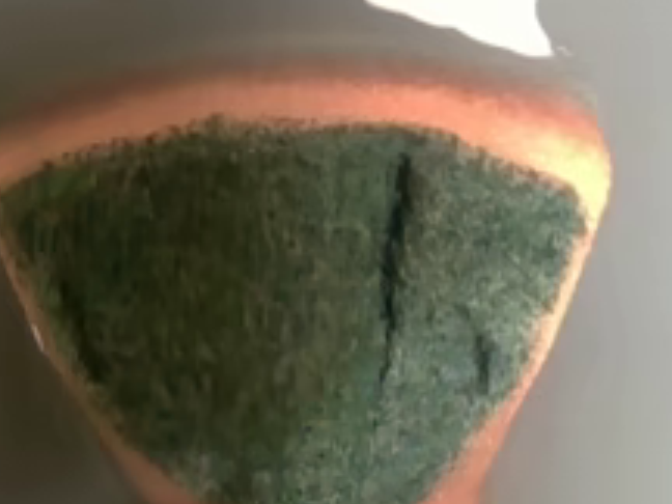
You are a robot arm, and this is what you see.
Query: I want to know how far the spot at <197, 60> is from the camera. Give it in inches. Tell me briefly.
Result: 3.7 inches from the camera.
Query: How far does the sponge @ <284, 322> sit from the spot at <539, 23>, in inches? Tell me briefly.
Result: Roughly 1.5 inches.
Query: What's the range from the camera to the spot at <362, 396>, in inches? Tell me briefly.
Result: I'd estimate 3.5 inches.
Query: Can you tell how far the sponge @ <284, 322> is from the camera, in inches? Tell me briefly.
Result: That's 3.5 inches.
